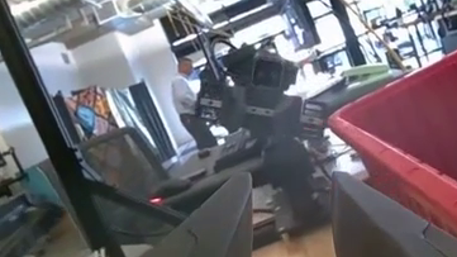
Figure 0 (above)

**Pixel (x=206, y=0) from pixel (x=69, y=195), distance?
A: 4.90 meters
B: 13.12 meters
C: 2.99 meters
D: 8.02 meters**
A

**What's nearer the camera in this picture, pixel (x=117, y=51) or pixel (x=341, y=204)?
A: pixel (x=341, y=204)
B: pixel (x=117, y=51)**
A

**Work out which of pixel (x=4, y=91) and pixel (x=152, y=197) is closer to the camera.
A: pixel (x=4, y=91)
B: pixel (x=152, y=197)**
B

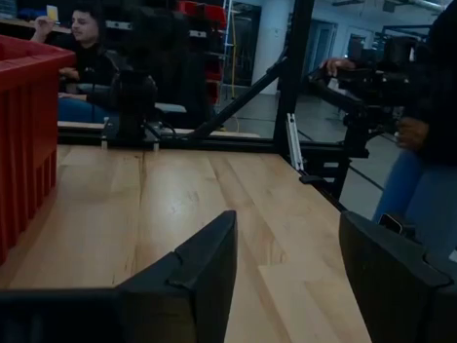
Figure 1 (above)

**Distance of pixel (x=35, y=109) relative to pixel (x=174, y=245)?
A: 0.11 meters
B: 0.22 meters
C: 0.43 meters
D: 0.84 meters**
B

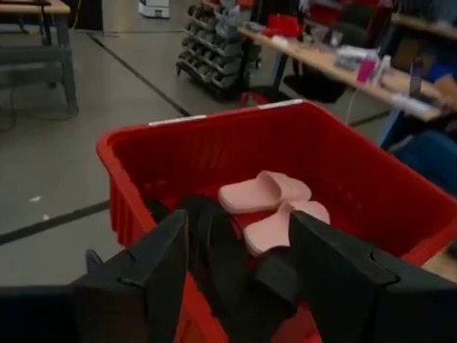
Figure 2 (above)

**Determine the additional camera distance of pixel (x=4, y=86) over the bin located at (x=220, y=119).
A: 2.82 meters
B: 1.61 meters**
B

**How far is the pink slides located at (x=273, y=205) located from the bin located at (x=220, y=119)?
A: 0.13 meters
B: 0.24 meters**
B

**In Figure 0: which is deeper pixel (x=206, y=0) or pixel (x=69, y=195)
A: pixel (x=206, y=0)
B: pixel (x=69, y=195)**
A

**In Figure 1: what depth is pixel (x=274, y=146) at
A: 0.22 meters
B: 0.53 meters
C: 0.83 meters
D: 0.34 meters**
C

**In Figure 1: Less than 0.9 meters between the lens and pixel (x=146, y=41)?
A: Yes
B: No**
A

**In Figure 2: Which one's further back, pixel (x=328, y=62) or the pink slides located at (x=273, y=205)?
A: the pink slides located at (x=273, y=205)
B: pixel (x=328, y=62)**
B

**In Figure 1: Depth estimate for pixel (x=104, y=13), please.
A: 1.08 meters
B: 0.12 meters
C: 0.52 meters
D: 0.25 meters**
C

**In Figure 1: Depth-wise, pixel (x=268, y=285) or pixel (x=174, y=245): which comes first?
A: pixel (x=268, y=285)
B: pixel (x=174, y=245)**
A

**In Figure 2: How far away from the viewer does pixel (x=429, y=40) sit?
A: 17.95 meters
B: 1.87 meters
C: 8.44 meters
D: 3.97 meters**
D

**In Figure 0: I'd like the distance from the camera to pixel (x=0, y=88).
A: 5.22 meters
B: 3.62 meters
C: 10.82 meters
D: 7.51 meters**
A

